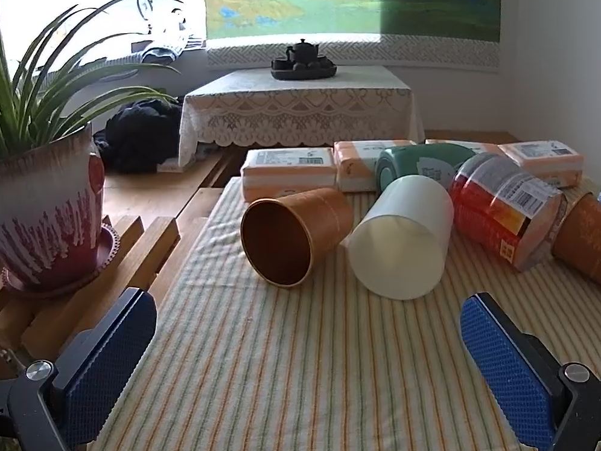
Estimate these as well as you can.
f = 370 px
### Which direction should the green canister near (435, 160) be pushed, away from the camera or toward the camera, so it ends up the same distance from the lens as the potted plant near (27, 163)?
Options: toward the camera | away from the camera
toward the camera

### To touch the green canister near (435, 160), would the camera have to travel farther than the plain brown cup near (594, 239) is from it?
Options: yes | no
yes

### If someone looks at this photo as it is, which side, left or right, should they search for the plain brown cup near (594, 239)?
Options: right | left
right

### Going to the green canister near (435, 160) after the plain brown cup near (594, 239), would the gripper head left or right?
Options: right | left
left

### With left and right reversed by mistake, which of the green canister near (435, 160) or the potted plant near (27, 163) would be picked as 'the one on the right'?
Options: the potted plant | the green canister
the potted plant

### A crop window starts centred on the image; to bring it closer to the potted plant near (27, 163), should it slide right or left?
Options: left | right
left

